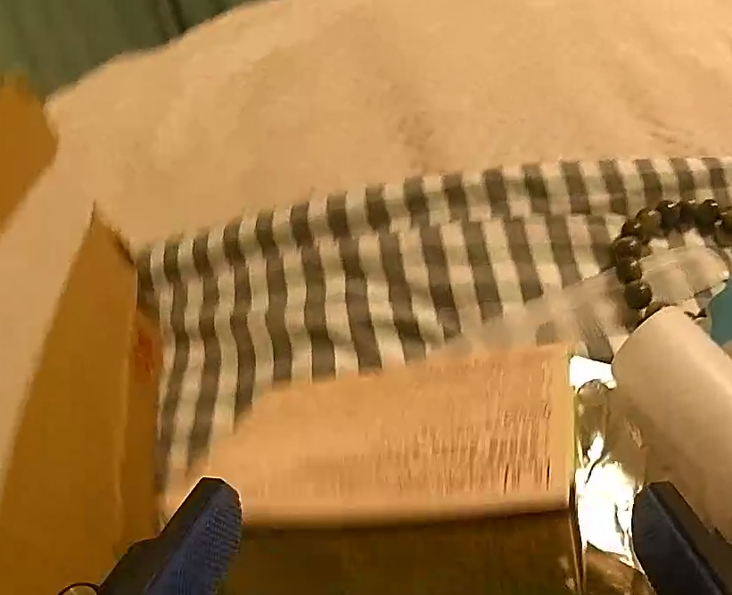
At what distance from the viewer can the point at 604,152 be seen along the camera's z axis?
0.759ft

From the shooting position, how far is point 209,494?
0.099 meters

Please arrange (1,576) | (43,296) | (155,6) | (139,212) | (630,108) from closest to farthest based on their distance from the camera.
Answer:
1. (1,576)
2. (43,296)
3. (630,108)
4. (139,212)
5. (155,6)

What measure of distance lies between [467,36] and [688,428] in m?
0.263

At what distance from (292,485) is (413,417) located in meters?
0.033

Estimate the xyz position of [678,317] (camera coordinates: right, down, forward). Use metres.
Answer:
(0.085, 0.004, 0.133)

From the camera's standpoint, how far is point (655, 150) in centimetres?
22.8

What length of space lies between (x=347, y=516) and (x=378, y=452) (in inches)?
0.78

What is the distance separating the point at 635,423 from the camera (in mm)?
133

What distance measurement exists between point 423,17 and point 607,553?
31.7 centimetres

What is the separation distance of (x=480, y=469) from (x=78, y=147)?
0.359 meters

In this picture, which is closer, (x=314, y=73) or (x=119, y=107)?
(x=314, y=73)

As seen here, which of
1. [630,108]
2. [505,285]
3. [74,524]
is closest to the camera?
[74,524]

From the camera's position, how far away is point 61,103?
0.432m

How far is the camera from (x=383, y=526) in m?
0.102

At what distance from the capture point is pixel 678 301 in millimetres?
176

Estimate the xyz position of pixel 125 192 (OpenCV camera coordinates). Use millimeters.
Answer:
(-143, -63, 298)

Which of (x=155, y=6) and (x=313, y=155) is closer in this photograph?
(x=313, y=155)

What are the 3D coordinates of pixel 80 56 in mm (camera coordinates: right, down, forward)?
(-841, -697, 1326)

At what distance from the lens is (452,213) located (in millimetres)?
221

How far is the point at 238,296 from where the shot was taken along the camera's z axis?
23.2 centimetres

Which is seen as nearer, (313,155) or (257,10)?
(313,155)

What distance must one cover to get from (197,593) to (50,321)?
0.292 ft
